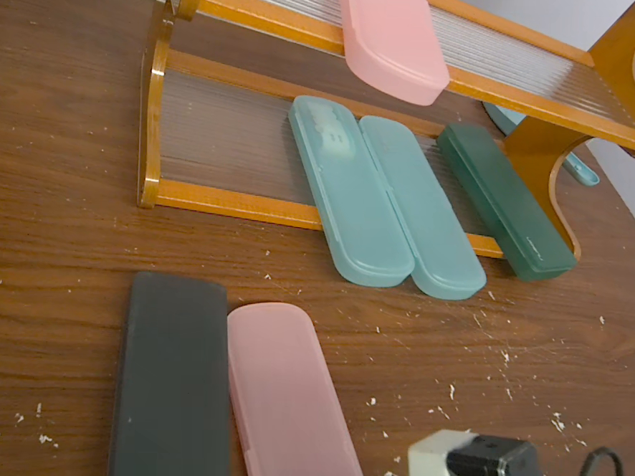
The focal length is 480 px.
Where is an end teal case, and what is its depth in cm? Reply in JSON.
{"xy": [537, 253], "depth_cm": 49.4}
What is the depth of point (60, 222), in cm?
36.1
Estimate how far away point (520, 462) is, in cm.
19.5
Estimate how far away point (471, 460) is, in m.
0.19
